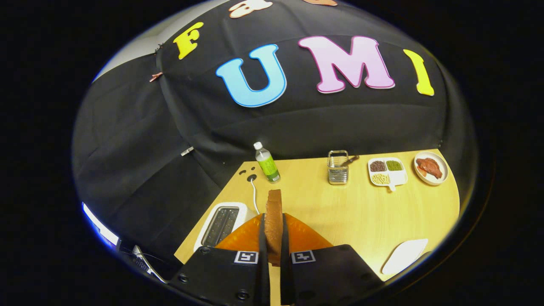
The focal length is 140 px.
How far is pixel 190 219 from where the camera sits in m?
0.726

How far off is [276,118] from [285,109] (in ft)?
0.240

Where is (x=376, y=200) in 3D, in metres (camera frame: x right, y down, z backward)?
(0.327, 0.157, -0.345)

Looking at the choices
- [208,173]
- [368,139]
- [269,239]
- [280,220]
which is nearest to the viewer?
[269,239]

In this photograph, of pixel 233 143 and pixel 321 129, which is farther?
pixel 233 143

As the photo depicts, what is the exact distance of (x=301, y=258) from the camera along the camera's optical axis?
2.40 inches

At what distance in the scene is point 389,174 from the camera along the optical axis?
15.04 inches

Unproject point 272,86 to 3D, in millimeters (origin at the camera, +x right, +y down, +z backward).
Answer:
(-13, -355, -529)

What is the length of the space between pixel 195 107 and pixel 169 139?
0.962 feet

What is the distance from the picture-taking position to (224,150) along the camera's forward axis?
86.4cm

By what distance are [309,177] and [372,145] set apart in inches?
14.39

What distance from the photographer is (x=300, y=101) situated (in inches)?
21.30

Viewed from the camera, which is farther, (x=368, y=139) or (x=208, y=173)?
(x=208, y=173)

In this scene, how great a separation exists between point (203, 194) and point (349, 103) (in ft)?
3.487

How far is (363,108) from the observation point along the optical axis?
465 mm

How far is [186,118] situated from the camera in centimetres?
76.9

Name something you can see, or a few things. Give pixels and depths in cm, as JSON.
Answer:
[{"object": "bench", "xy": [340, 212], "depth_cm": 37.1}]

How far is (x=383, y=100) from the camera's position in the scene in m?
0.402
